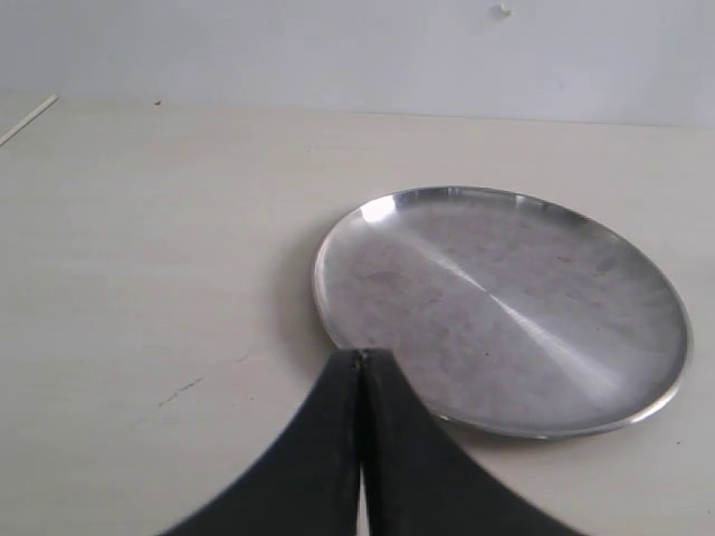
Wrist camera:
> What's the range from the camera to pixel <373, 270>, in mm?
420 mm
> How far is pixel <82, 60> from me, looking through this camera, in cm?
64.6 cm
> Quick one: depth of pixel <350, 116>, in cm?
67.3 cm
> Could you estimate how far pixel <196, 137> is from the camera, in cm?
60.4 cm
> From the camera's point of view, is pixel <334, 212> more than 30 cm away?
yes
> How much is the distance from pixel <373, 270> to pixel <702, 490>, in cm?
23.8 cm
